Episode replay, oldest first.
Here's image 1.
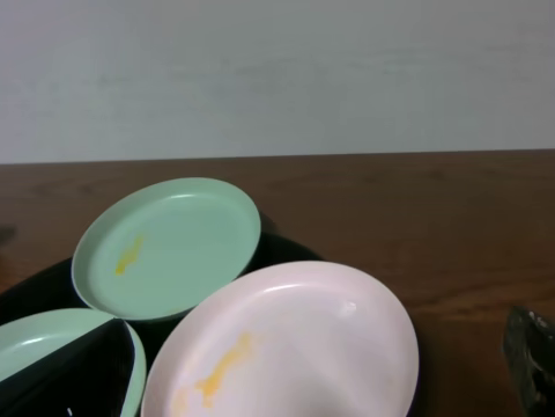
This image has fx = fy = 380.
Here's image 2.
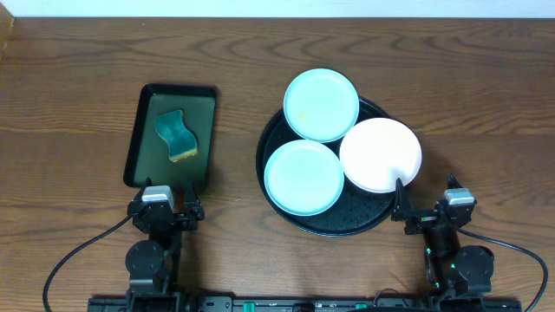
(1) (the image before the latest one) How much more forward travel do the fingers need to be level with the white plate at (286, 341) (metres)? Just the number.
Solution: 0.141
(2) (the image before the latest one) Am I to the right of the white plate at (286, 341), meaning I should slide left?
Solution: Yes
